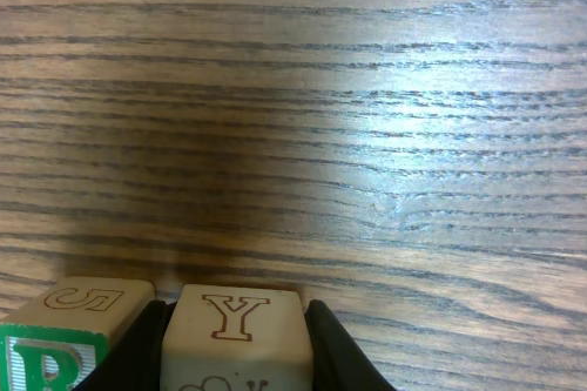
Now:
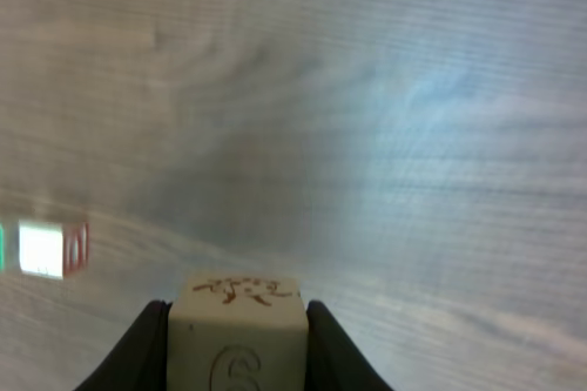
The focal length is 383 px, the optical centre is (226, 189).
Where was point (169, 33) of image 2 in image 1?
out of view
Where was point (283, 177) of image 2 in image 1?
out of view
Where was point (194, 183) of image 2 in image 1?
out of view
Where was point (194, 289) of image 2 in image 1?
moved
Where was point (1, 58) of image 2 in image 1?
out of view
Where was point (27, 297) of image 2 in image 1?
out of view
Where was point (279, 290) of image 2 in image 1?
moved
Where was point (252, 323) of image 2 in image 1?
moved
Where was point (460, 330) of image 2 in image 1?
out of view
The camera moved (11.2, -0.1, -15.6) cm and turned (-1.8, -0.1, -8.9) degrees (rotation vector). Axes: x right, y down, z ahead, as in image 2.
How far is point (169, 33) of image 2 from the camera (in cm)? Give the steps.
Same point in image 1: out of view, so can't triangulate
Depth ≈ 23.3 cm
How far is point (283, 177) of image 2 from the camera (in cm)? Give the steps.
Same point in image 1: out of view, so can't triangulate
Depth ≈ 23.2 cm
